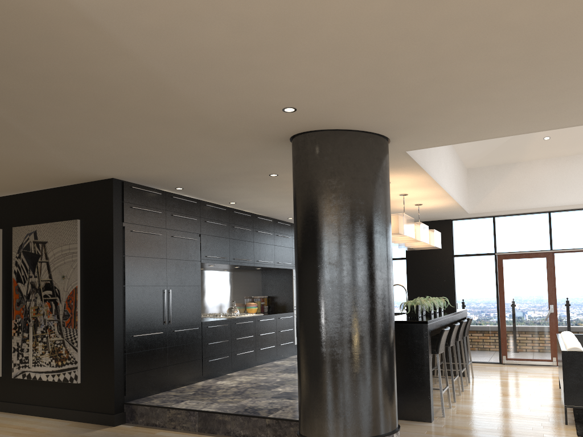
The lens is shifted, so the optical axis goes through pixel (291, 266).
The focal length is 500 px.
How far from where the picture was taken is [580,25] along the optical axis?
101 inches

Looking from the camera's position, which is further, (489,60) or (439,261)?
(439,261)

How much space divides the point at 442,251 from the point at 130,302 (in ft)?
20.4

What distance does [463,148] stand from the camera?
786cm

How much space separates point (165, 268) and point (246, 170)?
5.69ft

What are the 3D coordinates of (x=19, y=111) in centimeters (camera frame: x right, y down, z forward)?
(-193, -110, 357)

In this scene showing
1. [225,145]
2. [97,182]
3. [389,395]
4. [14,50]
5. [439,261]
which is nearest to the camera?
[14,50]

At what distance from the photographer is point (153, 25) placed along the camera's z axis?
2471 millimetres

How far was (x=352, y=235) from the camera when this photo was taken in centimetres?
411

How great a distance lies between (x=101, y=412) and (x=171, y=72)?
4.02 metres

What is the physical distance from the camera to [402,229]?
19.1ft

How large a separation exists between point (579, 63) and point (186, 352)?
528cm

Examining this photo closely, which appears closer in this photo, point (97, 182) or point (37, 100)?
point (37, 100)

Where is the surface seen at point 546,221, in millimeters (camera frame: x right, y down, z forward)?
(4563, -817, 9001)

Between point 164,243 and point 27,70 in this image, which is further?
point 164,243

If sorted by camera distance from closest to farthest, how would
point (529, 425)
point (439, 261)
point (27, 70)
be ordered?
1. point (27, 70)
2. point (529, 425)
3. point (439, 261)

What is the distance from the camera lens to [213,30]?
2.53 meters

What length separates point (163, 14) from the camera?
2.38 metres

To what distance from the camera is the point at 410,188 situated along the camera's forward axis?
659 cm

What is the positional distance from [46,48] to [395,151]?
3139mm

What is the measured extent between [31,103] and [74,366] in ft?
10.8

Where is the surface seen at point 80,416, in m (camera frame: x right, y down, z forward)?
(-2.38, 1.69, 5.68)

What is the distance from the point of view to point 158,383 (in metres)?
6.09
